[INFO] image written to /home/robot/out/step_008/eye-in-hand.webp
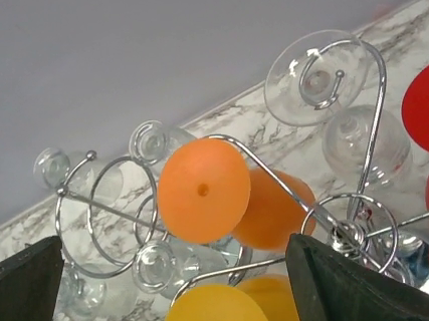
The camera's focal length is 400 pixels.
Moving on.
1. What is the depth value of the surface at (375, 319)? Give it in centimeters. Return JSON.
{"answer_cm": 8.0}
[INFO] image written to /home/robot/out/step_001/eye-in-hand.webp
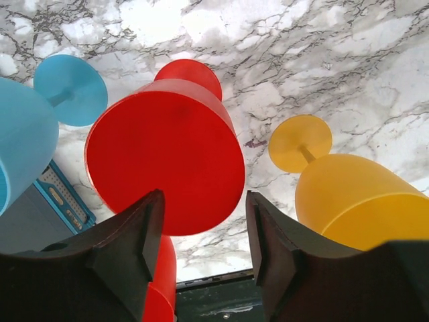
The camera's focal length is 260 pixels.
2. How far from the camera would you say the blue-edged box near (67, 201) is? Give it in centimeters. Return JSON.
{"answer_cm": 31.2}
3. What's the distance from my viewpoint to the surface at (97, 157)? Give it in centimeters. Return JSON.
{"answer_cm": 13.4}
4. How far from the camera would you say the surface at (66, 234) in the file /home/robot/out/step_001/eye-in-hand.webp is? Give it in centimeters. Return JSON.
{"answer_cm": 31.2}
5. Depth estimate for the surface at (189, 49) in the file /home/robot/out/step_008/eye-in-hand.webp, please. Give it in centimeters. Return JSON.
{"answer_cm": 61.6}
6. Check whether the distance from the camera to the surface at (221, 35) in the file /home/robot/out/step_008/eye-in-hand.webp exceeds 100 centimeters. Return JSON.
{"answer": false}
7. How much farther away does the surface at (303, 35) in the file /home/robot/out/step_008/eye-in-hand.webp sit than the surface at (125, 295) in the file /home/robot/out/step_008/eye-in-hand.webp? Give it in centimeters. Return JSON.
{"answer_cm": 14.6}
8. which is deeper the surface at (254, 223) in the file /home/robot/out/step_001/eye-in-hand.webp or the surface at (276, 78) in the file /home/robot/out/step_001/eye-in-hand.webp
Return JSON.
{"answer": "surface at (276, 78) in the file /home/robot/out/step_001/eye-in-hand.webp"}
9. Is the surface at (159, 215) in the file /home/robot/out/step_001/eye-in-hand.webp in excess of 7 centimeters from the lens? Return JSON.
{"answer": true}
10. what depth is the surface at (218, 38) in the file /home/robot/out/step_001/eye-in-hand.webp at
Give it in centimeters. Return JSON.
{"answer_cm": 25.6}
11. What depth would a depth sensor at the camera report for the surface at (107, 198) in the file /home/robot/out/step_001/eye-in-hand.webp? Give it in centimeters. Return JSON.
{"answer_cm": 14.2}
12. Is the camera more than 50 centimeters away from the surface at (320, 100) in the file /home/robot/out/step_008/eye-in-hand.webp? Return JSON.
{"answer": false}
